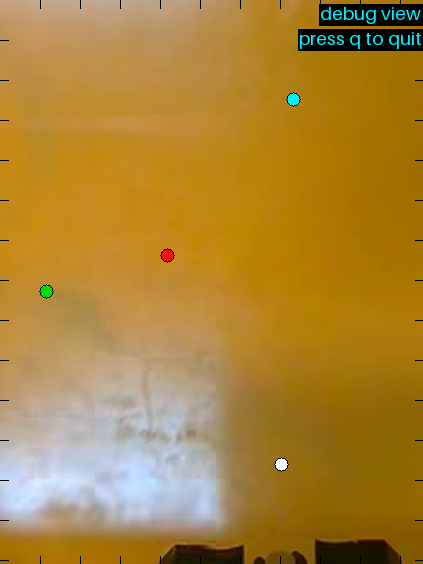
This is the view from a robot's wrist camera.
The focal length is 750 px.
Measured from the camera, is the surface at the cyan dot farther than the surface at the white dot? No
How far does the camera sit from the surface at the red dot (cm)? Around 13.3 centimeters
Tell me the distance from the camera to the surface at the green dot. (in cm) Around 13.9 centimeters
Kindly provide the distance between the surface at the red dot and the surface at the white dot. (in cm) Around 4.8 centimeters
